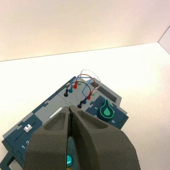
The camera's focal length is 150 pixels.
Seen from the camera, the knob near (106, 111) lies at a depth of 465 mm.
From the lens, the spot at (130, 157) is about 73 mm away.
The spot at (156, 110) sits 657 mm from the camera.
